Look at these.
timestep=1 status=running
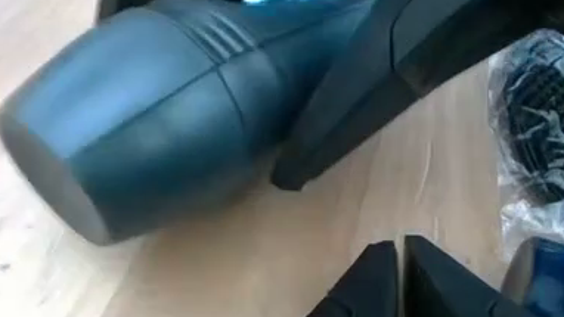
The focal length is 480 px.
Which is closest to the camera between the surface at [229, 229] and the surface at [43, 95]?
The surface at [43, 95] is the nearer one.
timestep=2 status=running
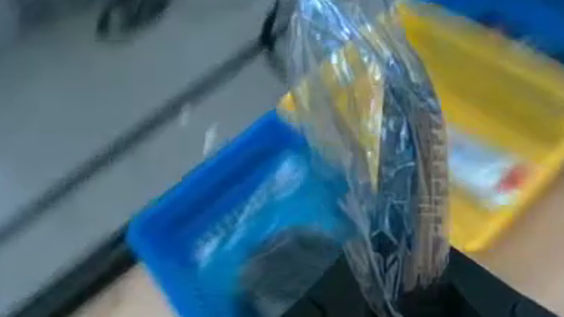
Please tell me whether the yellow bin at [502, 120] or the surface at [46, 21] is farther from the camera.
The surface at [46, 21] is farther.
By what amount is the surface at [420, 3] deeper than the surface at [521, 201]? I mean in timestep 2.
Estimated 3.9 inches.
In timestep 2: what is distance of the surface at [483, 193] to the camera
Close to 11.1 inches.
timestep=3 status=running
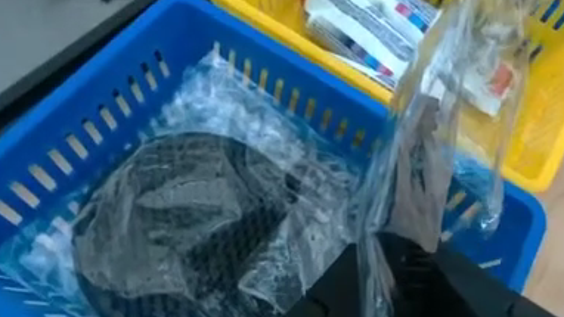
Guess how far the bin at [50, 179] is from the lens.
6.7 inches from the camera.
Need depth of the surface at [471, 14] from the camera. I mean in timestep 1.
About 3.4 inches from the camera.
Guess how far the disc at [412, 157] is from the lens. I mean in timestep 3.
Somewhere near 3.5 inches.
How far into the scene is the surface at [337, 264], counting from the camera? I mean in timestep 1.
Looks like 4.5 inches.
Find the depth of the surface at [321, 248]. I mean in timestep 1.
Close to 4.6 inches.
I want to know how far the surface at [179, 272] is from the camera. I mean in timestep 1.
Approximately 4.6 inches.
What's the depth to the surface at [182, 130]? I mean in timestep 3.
7.3 inches, roughly.
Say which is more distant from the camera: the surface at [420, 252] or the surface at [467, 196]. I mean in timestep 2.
That would be the surface at [467, 196].
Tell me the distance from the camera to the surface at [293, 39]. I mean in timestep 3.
Depth: 7.0 inches.
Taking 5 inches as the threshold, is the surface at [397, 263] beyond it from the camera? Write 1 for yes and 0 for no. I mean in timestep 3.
0
